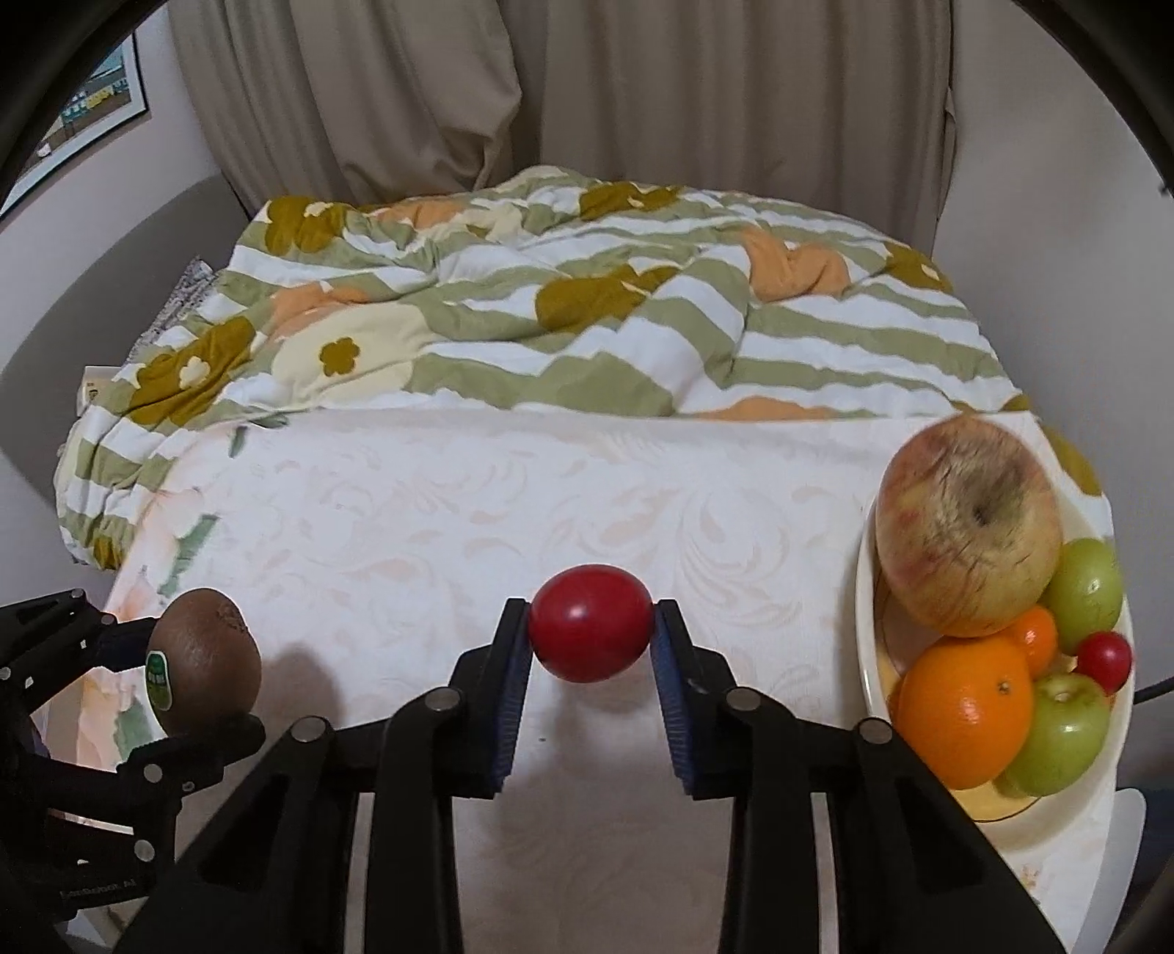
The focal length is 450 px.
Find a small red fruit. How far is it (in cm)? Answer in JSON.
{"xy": [588, 627], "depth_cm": 10.4}
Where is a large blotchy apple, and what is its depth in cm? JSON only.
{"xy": [968, 514], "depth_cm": 9.5}
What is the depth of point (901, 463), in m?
0.12
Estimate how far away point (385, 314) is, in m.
0.58
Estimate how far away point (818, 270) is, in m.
0.60
